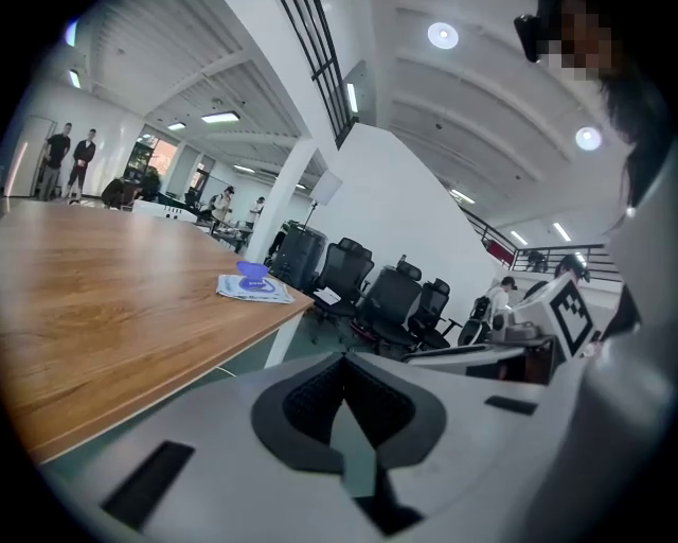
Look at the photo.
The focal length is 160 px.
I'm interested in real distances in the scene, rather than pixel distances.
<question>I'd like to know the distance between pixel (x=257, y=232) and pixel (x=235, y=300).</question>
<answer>approximately 2.23 m</answer>
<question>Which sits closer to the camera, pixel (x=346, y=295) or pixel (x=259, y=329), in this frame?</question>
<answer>pixel (x=259, y=329)</answer>
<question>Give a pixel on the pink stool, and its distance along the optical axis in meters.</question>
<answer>not in view</answer>
